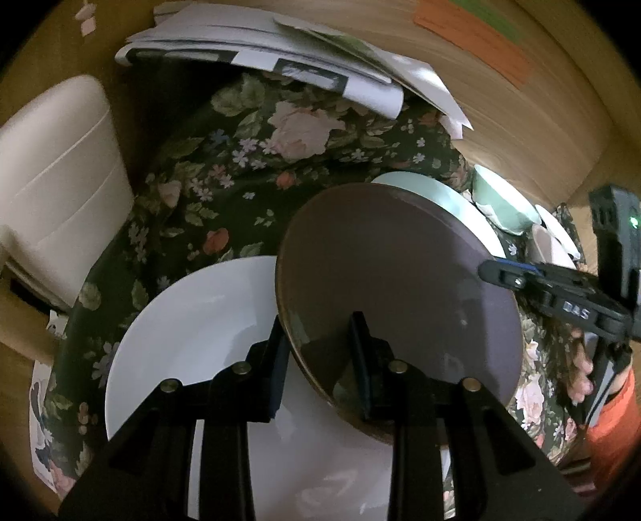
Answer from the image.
- Where along the depth axis is pixel 498,373, counting from the camera? A rough figure will do.
- around 13 cm
- Where along the depth axis is pixel 138,120, counting from the camera? A rough figure will do.
- around 14 cm
- Where along the depth axis is pixel 457,260, counting from the camera? A rough figure will do.
- around 18 cm
- Where along the depth axis is pixel 258,335, counting from the camera? A rough figure will do.
- around 14 cm
- Where along the depth axis is pixel 276,141, counting from the camera? A rough figure will do.
- around 18 cm
